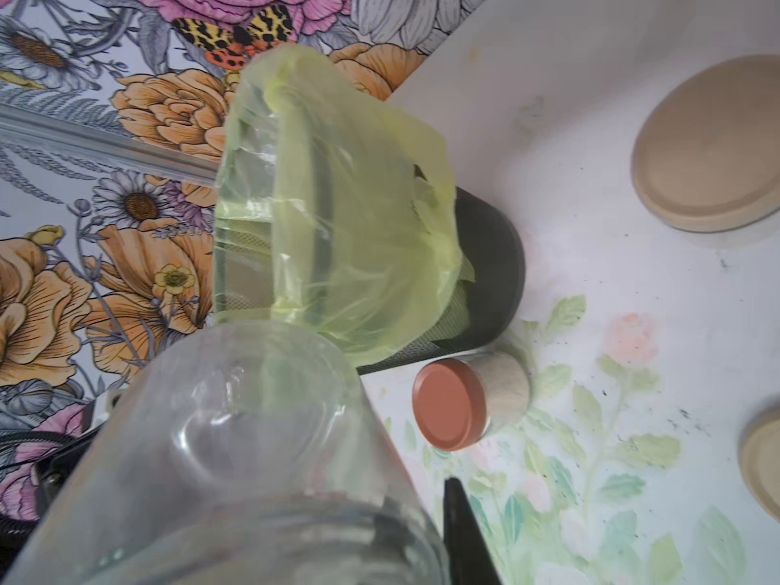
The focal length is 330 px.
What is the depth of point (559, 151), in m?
0.360
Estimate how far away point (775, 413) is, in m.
0.242
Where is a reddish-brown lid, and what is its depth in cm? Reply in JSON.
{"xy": [448, 399], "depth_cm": 32.0}
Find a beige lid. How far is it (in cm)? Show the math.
Location: (731, 143)
Edge pixels: (698, 73), (768, 214)
Apparent span = √((768 - 698)² + (214 - 73)²) = 157 px
Real span ≈ 8.5 cm
Distance from the camera = focal length × real span / apparent span = 330 × 8.5 / 157 = 17.9 cm
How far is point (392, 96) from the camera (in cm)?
55.5
